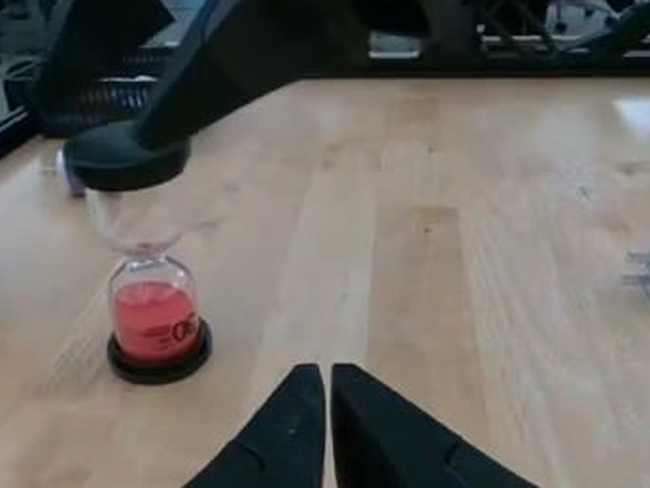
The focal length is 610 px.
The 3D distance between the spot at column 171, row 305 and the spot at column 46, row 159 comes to 28.1 centimetres.
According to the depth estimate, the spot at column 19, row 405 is 23.2 centimetres from the camera.
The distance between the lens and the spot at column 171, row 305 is 24.1 centimetres.
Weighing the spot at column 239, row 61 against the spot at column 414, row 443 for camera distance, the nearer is the spot at column 414, row 443.
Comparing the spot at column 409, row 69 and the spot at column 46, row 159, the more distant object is the spot at column 409, row 69.
